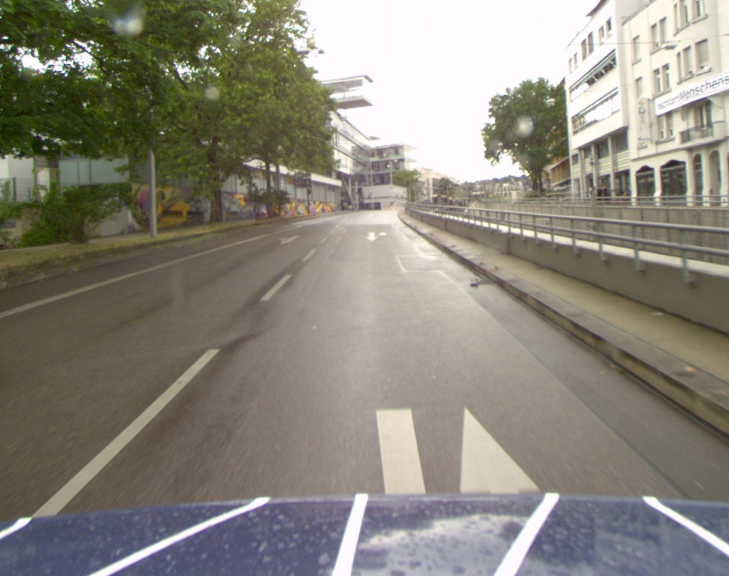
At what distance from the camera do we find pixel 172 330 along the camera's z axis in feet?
25.9

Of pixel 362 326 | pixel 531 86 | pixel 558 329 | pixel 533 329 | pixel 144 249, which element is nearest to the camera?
pixel 558 329

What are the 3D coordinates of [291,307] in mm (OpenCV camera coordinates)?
(-1180, 276, 9199)

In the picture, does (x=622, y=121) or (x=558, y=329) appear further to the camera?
(x=622, y=121)

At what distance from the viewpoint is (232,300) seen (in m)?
10.1

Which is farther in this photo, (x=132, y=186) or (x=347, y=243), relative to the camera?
(x=132, y=186)

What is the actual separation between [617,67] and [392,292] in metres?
45.8

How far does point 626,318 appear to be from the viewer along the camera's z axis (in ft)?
21.9

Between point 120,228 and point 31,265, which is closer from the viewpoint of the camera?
point 31,265

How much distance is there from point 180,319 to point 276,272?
5.16 m

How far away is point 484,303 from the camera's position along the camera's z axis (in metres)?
8.81

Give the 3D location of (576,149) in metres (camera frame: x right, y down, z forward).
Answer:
(25.51, -16.87, 66.30)

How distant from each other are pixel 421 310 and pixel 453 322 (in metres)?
0.92

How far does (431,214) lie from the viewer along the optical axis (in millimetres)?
27239

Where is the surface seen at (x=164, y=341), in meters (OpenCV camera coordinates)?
(-2.54, 0.64, 7.30)

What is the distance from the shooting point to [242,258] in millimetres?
17401

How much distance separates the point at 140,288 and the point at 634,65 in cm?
4534

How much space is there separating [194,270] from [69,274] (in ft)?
9.77

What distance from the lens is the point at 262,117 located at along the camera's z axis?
81.0ft

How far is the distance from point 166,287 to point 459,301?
257 inches

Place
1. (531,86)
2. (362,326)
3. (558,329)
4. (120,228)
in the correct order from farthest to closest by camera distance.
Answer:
(531,86), (120,228), (362,326), (558,329)

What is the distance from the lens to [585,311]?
23.4 ft

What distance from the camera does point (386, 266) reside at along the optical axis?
45.4 ft
